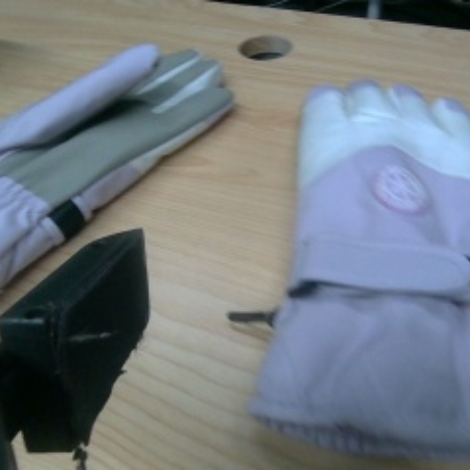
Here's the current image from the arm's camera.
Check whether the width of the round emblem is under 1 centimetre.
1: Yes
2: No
2
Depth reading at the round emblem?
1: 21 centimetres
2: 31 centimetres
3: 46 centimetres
1
